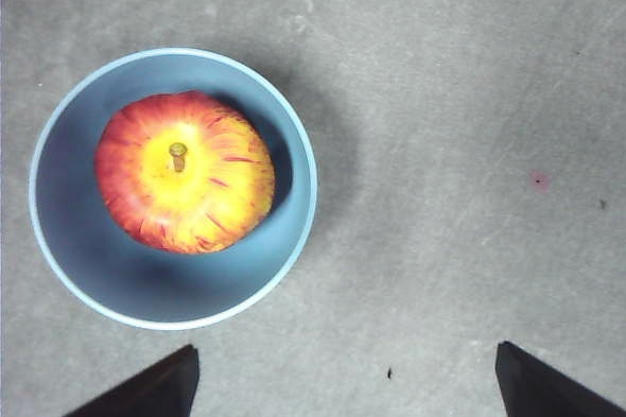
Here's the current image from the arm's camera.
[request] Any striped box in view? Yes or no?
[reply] No.
